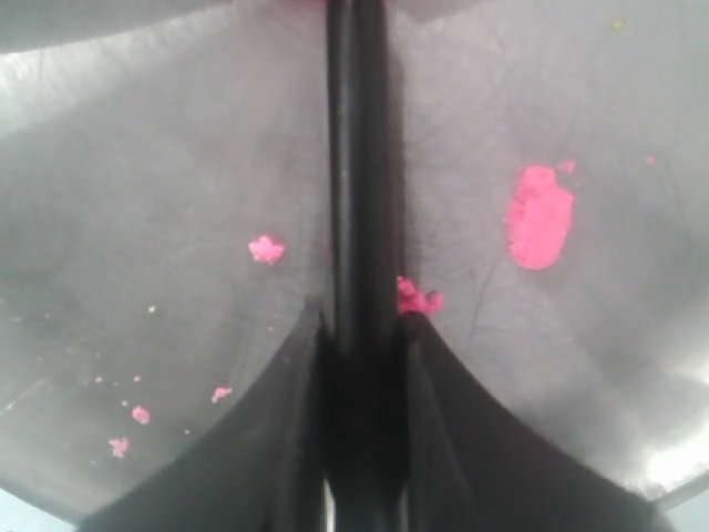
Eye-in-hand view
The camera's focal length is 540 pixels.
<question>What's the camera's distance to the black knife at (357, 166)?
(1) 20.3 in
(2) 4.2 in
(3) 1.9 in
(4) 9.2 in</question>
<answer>2</answer>
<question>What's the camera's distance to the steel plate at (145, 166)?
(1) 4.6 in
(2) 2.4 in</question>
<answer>1</answer>
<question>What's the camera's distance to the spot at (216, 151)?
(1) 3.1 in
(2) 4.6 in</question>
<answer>2</answer>
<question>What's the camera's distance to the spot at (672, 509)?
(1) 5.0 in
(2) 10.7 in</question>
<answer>1</answer>
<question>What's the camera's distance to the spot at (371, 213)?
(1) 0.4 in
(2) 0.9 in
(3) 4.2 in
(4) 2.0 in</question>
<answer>3</answer>
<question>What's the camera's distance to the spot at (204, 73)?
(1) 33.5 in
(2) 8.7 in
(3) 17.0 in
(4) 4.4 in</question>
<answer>4</answer>
